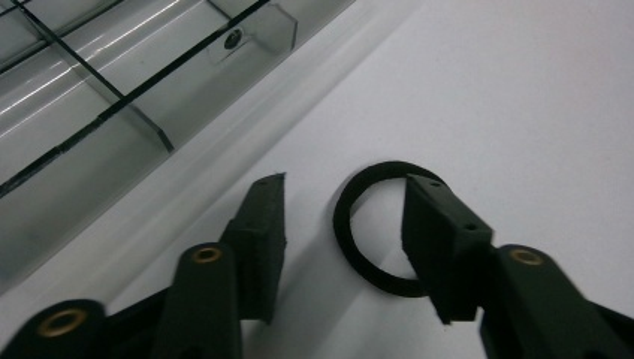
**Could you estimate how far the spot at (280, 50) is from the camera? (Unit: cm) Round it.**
12 centimeters

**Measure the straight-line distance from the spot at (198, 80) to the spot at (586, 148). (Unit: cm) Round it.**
17 centimeters

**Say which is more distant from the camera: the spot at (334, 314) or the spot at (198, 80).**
the spot at (334, 314)

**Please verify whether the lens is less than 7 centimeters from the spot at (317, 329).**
nope

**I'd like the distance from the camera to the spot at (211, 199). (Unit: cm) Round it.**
12 centimeters

